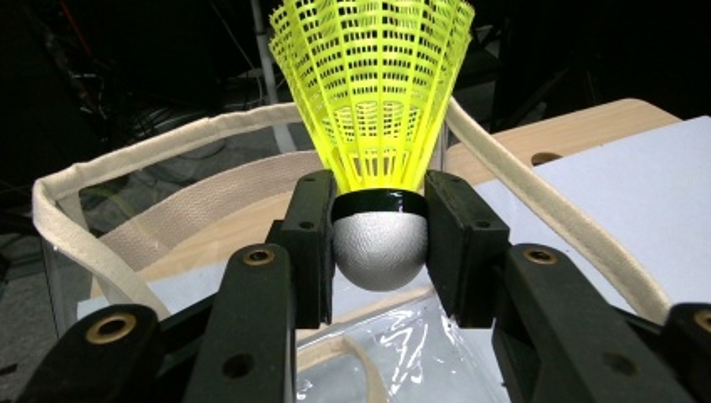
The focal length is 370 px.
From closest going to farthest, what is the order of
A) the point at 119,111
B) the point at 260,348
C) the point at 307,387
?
1. the point at 260,348
2. the point at 307,387
3. the point at 119,111

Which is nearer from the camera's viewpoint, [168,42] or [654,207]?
[654,207]

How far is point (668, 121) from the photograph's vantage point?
53.3cm

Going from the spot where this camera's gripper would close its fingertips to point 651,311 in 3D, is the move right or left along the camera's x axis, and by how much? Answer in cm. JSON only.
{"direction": "right", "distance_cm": 6.6}

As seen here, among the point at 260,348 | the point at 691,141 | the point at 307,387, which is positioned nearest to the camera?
the point at 260,348

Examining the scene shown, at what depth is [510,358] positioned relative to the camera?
0.232 feet

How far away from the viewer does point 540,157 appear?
0.48m

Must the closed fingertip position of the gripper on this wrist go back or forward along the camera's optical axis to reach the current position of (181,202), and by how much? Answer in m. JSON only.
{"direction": "forward", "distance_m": 0.080}

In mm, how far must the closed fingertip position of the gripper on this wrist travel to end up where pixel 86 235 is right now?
117

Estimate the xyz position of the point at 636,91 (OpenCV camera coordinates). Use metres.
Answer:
(0.946, -0.371, 1.216)

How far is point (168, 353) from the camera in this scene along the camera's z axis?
6.5 cm

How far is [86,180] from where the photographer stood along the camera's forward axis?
0.16 meters

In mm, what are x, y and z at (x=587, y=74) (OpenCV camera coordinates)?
(847, -463, 1317)

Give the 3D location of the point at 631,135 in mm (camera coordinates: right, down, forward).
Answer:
(391, -95, 512)

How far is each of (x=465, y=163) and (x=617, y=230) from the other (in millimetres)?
175

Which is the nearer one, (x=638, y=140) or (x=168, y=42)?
(x=638, y=140)

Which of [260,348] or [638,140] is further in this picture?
[638,140]

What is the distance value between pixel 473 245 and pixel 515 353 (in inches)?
0.87

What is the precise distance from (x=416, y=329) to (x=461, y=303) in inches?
9.06

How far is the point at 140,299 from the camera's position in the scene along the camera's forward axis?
0.514 ft

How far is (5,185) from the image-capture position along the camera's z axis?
4.006ft

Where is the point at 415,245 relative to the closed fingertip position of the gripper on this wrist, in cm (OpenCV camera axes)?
(0.6, 0.4, -1.8)

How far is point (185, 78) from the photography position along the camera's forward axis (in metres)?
1.47

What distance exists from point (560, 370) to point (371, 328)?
25.7 cm

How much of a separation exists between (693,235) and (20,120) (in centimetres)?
161.1

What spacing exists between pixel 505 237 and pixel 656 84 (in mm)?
1462

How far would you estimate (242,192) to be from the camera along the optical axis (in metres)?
0.21
